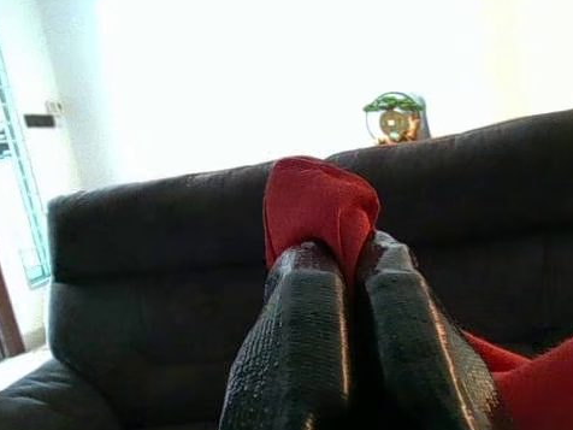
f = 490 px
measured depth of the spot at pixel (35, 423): 36.6 in
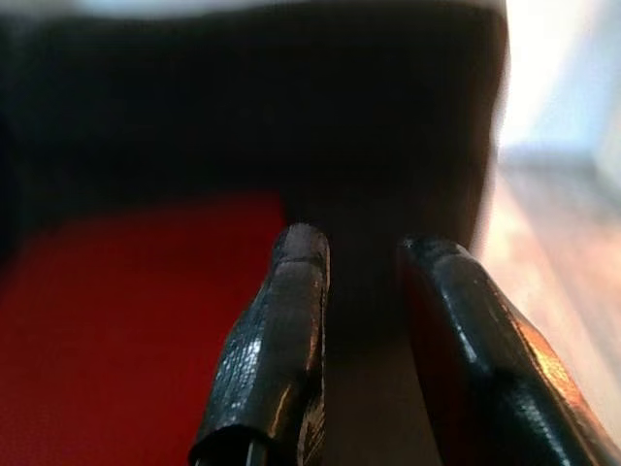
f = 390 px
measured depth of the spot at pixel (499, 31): 17.2 in
